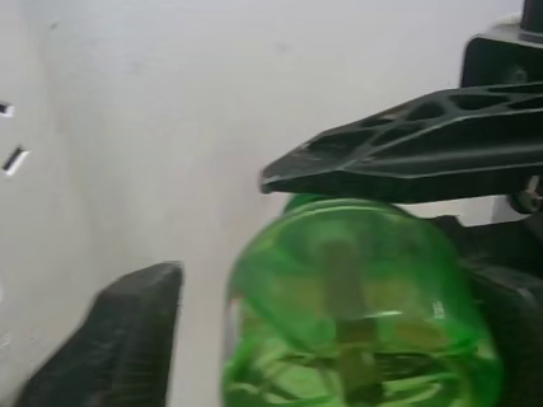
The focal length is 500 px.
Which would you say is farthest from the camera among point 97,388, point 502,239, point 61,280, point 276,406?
point 61,280

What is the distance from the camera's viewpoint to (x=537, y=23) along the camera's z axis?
14.5 cm

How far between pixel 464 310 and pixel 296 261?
2.9 cm

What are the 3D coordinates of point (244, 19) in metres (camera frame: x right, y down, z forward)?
(-0.013, -0.085, 0.240)

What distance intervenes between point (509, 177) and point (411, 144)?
0.020m

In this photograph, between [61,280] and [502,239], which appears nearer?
[502,239]

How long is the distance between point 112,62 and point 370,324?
0.153 metres

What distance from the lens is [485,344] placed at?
7.3 cm

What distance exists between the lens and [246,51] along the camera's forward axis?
24.4 centimetres

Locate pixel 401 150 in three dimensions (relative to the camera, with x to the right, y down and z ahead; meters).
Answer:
(0.024, -0.010, 0.095)

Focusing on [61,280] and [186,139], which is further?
[186,139]

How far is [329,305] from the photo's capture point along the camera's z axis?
78mm

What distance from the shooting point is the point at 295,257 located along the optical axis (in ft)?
0.290

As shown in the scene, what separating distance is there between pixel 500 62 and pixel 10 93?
13.8 cm

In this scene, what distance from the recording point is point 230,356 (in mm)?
77

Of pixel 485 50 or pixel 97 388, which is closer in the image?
pixel 97 388

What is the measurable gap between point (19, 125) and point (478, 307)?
0.127 metres

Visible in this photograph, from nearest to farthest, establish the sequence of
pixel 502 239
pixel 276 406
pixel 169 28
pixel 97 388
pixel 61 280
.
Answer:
1. pixel 97 388
2. pixel 276 406
3. pixel 502 239
4. pixel 61 280
5. pixel 169 28

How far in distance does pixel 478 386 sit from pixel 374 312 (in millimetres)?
19

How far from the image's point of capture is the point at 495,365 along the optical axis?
7.2 centimetres

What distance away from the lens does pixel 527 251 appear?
12.1 centimetres

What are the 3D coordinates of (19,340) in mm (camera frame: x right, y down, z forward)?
(-77, 42, 151)

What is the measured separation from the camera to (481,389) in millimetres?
74
